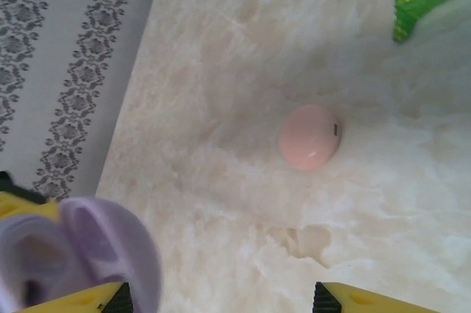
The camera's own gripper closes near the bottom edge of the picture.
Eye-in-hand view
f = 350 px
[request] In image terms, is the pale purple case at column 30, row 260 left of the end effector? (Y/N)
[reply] Y.
